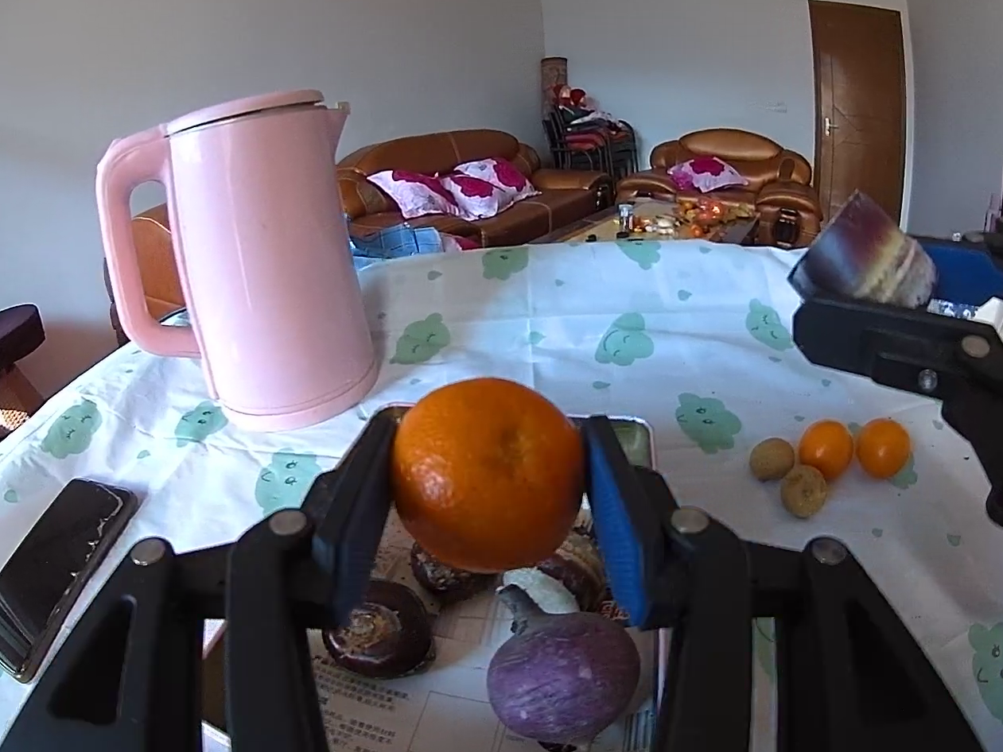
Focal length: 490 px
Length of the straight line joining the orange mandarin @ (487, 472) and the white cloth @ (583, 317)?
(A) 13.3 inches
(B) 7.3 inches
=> A
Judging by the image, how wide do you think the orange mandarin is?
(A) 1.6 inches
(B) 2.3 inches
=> A
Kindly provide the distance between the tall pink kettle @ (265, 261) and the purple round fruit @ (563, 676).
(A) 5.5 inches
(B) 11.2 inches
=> B
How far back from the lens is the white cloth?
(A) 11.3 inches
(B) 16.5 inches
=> B
